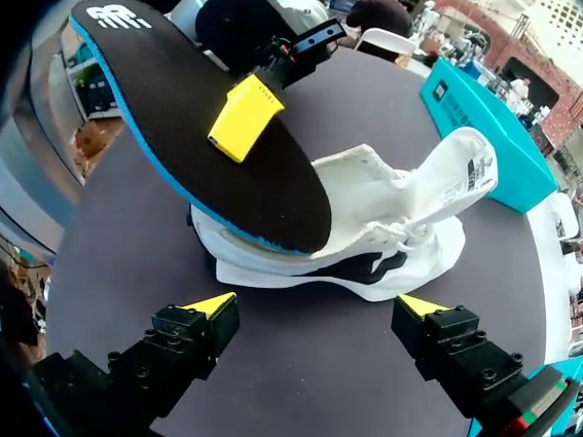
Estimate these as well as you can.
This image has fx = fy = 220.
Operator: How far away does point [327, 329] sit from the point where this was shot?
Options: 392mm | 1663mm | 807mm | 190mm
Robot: 190mm
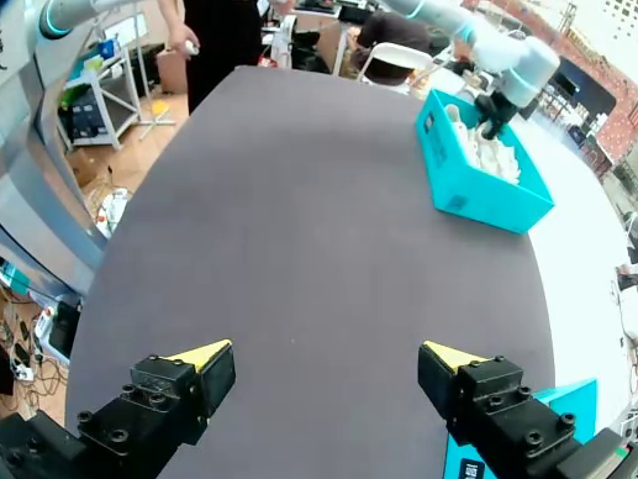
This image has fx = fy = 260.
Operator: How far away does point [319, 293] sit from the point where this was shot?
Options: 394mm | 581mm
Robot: 394mm
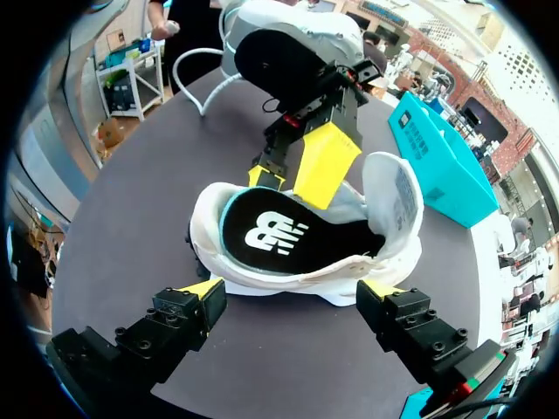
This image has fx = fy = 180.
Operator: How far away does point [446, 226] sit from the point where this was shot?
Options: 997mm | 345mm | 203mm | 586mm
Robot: 345mm
